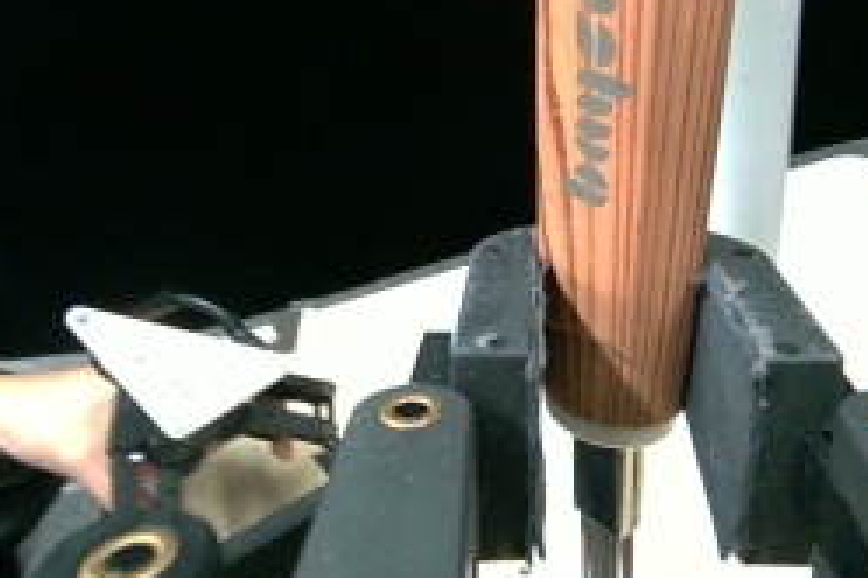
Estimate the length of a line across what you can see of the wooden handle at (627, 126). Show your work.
Physical size ≈ 2.0 cm
Edge pixels: (537, 120), (716, 132)
Apparent size = √((716 − 537)² + (132 − 120)²) = 179 px
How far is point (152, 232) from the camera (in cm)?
121.7
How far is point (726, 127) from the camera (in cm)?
14.7
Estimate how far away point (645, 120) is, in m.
0.08
